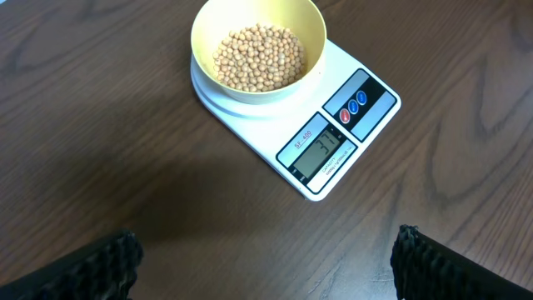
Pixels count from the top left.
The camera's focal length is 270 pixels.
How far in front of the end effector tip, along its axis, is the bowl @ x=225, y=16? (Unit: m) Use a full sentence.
Depth-wise, along the approach, the bowl @ x=225, y=16 lies in front of the fingers by 0.225 m.
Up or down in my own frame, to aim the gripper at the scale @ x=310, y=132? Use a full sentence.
For pointing at the scale @ x=310, y=132, the required vertical shift in gripper coordinates is down.
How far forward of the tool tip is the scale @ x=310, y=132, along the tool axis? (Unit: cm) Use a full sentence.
The remaining forward travel before the fingers are even with the scale @ x=310, y=132 is 18.1 cm.
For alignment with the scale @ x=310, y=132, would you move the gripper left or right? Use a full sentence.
In this image, the scale @ x=310, y=132 sits on the gripper's right.
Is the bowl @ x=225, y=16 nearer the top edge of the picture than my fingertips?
Yes.
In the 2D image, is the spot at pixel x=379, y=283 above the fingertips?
No.
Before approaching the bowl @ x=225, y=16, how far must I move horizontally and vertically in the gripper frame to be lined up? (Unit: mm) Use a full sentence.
Aligning the claw with the bowl @ x=225, y=16 in the tool frame takes 42 mm to the left and 74 mm up.
